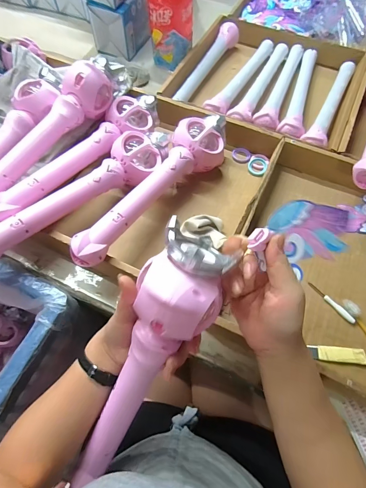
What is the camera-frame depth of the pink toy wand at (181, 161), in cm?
47.6
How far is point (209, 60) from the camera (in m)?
0.660
